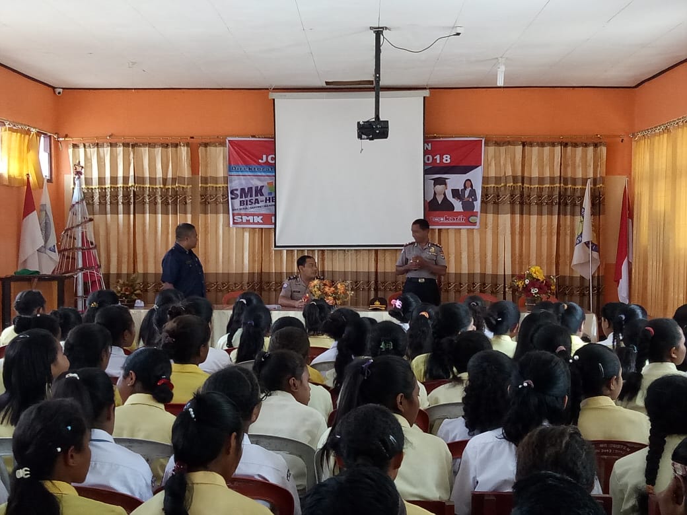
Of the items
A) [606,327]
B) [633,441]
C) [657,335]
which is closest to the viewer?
[633,441]

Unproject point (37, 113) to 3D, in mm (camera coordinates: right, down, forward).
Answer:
(-3796, -1789, 8680)

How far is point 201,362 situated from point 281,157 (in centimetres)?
541

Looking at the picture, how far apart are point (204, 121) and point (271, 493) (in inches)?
300

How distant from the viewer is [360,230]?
29.2ft

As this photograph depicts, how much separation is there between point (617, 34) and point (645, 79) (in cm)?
221

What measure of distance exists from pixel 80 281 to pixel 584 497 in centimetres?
826

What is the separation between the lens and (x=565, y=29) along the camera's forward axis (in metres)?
6.46

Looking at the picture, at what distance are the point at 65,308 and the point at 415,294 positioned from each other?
3871 millimetres

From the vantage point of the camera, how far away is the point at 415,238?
7.80 metres

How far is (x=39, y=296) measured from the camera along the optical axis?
17.0 ft

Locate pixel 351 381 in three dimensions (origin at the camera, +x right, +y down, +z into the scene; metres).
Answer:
(0.03, 0.46, 2.61)

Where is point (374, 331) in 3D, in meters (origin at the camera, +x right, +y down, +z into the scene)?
(0.17, 0.40, 3.76)

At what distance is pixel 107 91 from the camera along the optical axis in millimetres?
9172

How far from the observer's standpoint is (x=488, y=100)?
355 inches

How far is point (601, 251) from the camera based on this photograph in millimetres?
9086

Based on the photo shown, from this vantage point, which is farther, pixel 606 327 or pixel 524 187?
pixel 524 187

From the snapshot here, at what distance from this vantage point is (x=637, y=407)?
3.46 m

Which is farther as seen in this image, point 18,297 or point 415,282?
point 415,282

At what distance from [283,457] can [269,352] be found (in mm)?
610

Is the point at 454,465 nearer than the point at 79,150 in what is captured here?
Yes

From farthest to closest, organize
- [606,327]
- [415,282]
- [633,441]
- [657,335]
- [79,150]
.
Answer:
[79,150]
[415,282]
[606,327]
[657,335]
[633,441]

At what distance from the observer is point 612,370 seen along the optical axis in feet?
9.56
